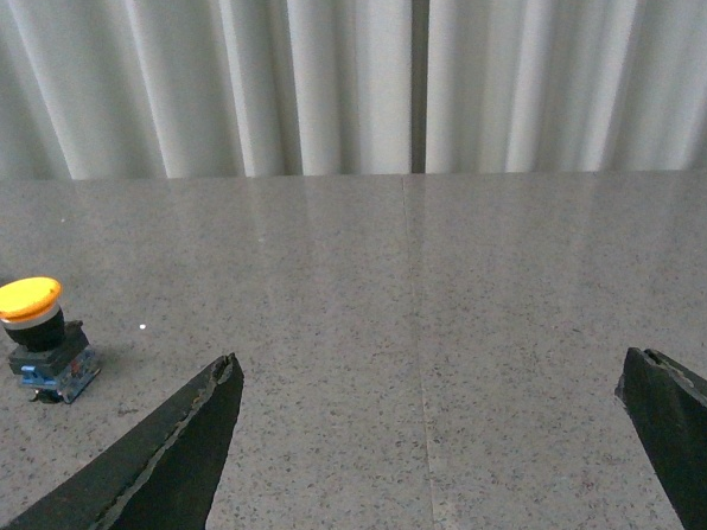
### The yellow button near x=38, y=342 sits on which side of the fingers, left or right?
Left

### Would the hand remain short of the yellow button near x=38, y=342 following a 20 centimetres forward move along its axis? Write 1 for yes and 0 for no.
0

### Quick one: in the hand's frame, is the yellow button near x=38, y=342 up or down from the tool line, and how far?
Down 10.9 centimetres

